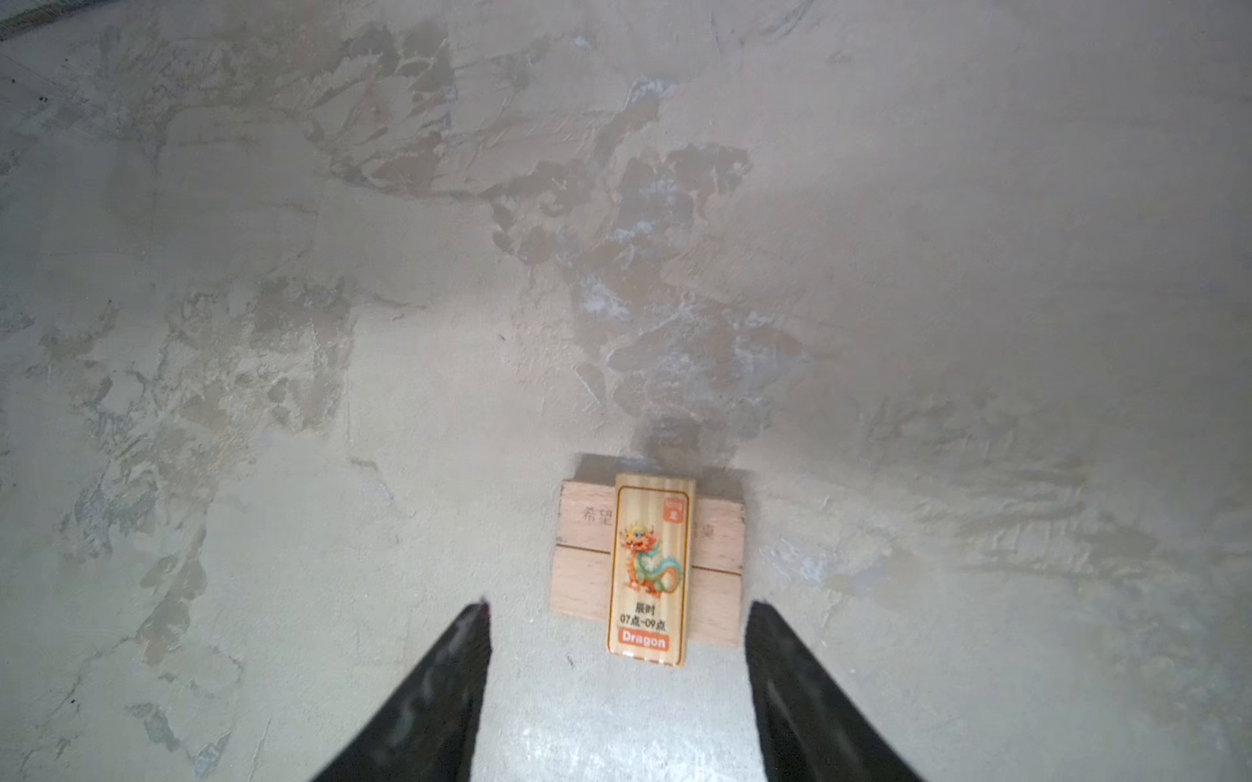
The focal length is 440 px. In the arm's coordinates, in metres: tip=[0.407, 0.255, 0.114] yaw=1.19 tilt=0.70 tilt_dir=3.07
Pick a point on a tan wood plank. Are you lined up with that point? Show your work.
Tan wood plank: at (584, 528)
Going straight down, the gripper lands at: (661, 570)
Error right in the image ≈ -0.034 m
Error up in the image ≈ 0.012 m
Image right, in the arm's axes = (cos(yaw), sin(yaw)) = (cos(1.19), sin(1.19)) = (0.372, 0.928)
Image up, in the arm's axes = (-sin(yaw), cos(yaw)) = (-0.928, 0.372)
Move = error right × image right + error up × image up = -0.034 × (0.372, 0.928) + 0.012 × (-0.928, 0.372) = (-0.024, -0.027) m
New position = tip + move = (0.407, 0.255) + (-0.024, -0.027) = (0.383, 0.228) m
Length of the move = √((-0.024)² + (-0.027)²) = 0.036 m
Lined up (within 0.02 m)? 0.036 ≥ 0.02, so no
